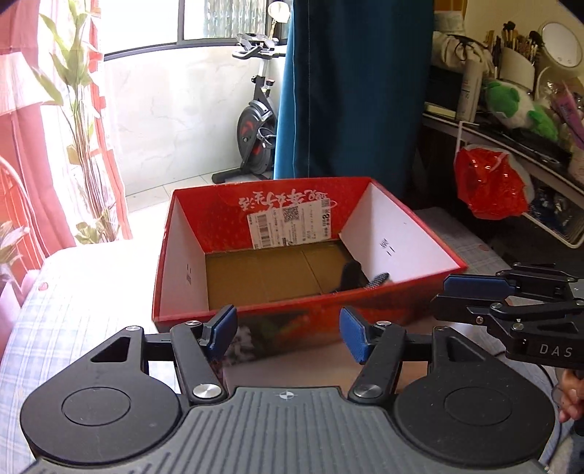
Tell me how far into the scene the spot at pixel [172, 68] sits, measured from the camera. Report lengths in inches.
About 56.3 in from the camera.
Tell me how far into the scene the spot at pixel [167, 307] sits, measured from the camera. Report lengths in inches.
About 8.1 in from the camera.
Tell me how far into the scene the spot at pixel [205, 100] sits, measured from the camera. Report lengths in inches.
About 66.6 in from the camera.
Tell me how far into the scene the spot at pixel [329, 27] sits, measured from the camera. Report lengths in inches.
About 13.7 in from the camera.
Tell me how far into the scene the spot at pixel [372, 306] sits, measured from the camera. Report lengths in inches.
About 9.2 in from the camera.
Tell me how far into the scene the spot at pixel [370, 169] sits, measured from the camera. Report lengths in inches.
About 21.0 in from the camera.
